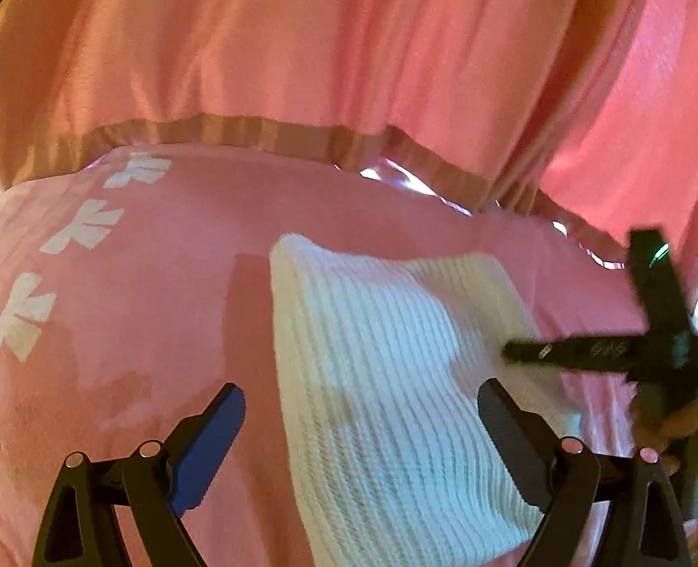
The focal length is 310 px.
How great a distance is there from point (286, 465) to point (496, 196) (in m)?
0.544

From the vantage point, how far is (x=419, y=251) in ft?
1.262

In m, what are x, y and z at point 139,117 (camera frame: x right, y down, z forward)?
(-0.318, -0.255, 0.339)

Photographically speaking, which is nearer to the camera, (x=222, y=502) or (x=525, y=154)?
(x=222, y=502)

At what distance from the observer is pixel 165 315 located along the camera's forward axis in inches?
8.96

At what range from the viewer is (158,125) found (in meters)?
0.368

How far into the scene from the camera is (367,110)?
42.1 centimetres

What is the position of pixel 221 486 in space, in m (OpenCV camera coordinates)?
(-0.081, 0.124, 0.151)

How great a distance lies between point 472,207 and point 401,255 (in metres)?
0.242

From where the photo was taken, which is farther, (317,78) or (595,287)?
(595,287)

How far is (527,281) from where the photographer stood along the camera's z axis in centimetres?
41.4

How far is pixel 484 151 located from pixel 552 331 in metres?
0.298

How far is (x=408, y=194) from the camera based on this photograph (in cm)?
50.3

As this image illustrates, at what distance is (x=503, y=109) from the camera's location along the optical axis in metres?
0.386

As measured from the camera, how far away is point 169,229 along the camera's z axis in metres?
0.305

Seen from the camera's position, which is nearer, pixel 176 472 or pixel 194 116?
pixel 176 472

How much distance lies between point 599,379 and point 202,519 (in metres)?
0.451
